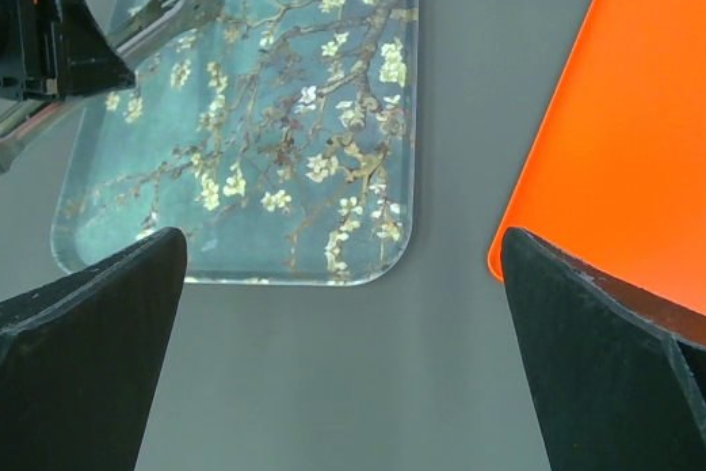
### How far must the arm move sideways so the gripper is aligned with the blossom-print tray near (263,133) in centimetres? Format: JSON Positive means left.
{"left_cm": 7.2}

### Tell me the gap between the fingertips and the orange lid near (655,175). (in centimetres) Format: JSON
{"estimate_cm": 29.7}

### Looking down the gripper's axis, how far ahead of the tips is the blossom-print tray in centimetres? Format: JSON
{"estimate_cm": 22.7}

